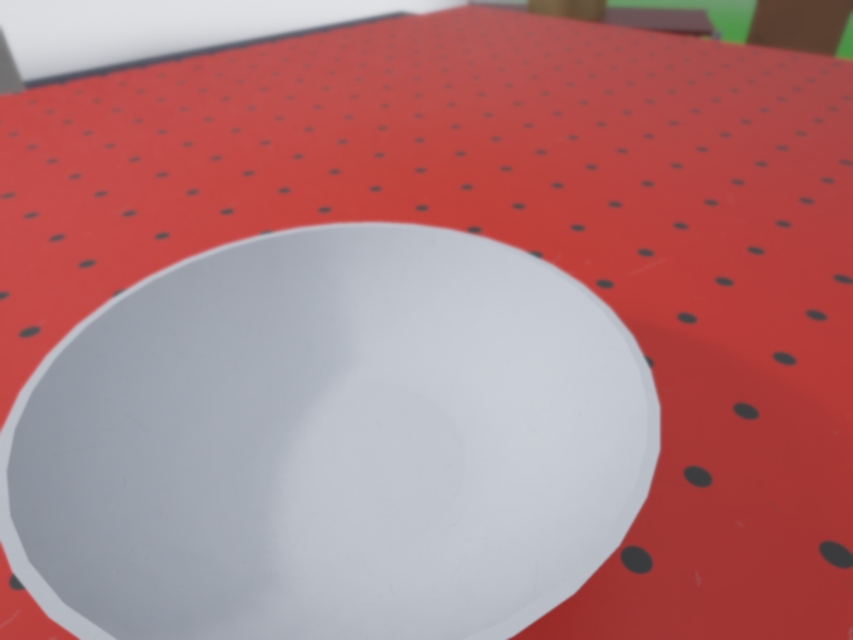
<question>distance from camera to the bowl located at (329, 444) in centimeters? No need to be exact. Leave out the unit.</question>
<answer>20</answer>
<question>Given 20 centimetres, is point (526, 242) nearer the camera than that? Write 1 for yes and 0 for no.</question>
<answer>0</answer>
<question>Depth reading at point (545, 299) in centimeters? No need to be exact. Leave out the unit.</question>
<answer>21</answer>
<question>please estimate depth for point (224, 419)
Use centimeters. No need to be exact. Leave out the unit.</question>
<answer>21</answer>
<question>Seen from the camera, which is farther off, point (18, 460) or point (381, 304)?</question>
<answer>point (381, 304)</answer>
